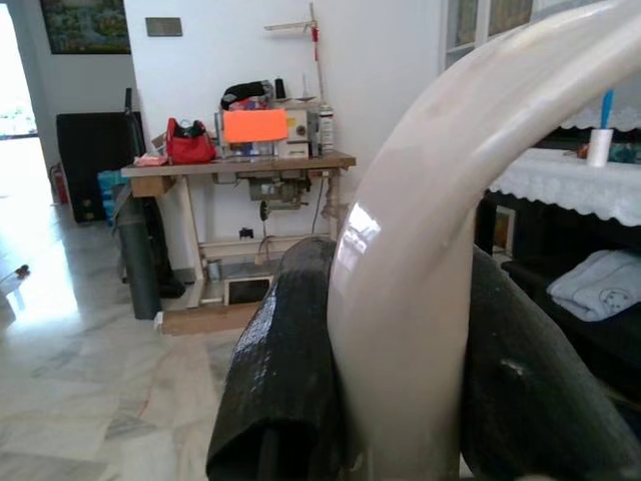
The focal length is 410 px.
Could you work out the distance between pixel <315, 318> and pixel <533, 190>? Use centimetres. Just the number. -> 117.9
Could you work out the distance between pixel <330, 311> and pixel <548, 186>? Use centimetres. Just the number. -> 114.9
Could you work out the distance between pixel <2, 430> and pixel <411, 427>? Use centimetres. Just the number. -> 150.6
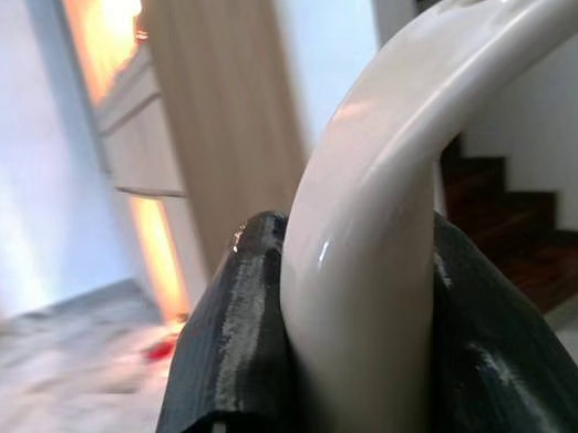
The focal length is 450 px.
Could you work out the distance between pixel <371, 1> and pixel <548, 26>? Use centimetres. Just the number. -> 98.2
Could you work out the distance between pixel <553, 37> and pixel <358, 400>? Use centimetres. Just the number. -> 7.9
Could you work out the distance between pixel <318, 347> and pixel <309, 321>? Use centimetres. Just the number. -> 0.4
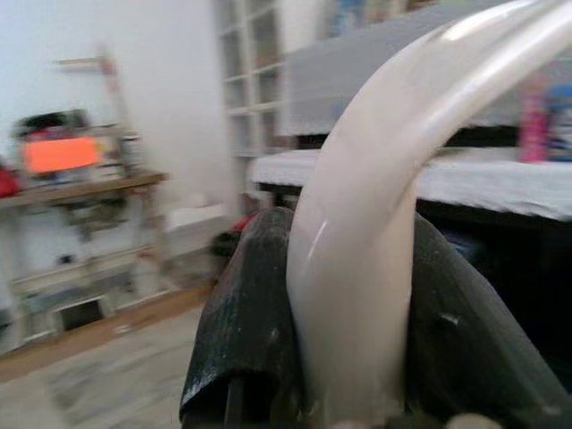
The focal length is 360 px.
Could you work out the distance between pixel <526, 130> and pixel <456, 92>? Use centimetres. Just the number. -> 97.9
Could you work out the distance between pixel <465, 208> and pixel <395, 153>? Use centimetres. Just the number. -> 96.5
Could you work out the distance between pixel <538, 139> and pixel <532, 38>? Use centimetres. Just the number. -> 97.1
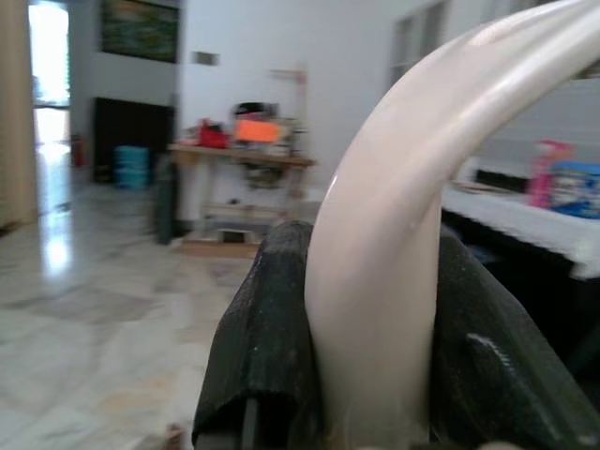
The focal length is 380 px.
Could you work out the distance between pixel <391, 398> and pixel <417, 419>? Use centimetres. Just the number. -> 0.7
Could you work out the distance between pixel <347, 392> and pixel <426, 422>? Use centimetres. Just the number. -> 1.5
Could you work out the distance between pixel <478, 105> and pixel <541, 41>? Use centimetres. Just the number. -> 1.5
